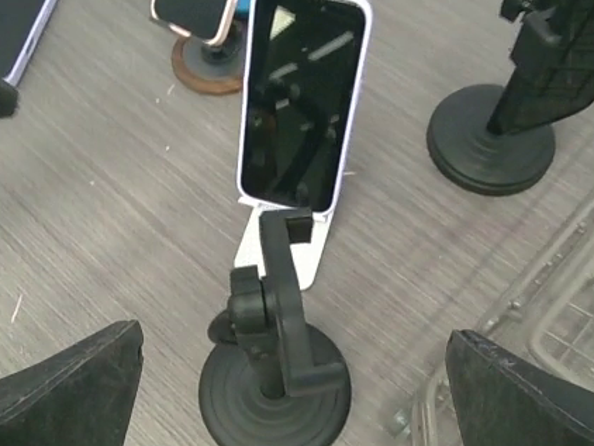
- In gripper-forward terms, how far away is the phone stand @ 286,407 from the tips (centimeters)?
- About 9.6 centimeters, forward only.
